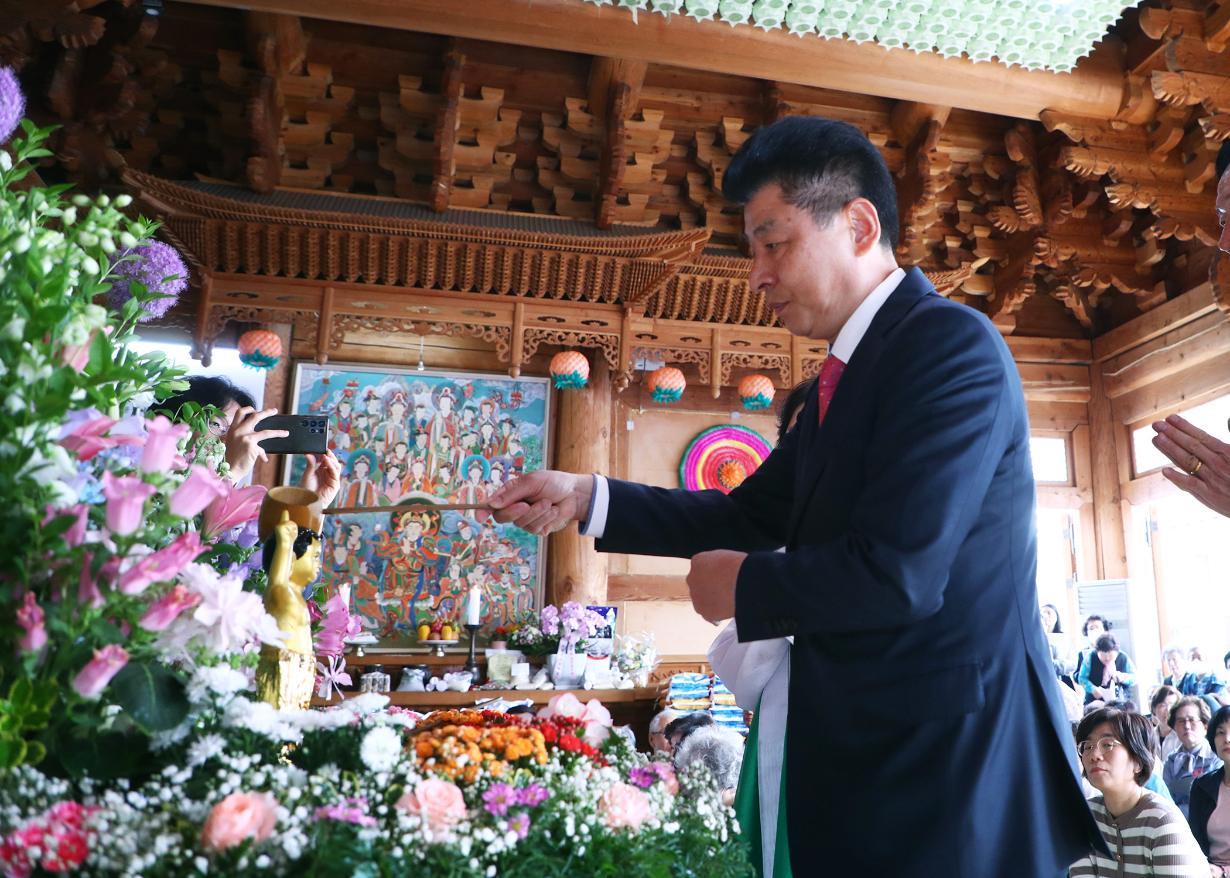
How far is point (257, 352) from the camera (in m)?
5.168
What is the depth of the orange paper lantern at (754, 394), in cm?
575.8
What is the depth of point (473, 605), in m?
4.938
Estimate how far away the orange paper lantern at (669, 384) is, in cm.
569.9
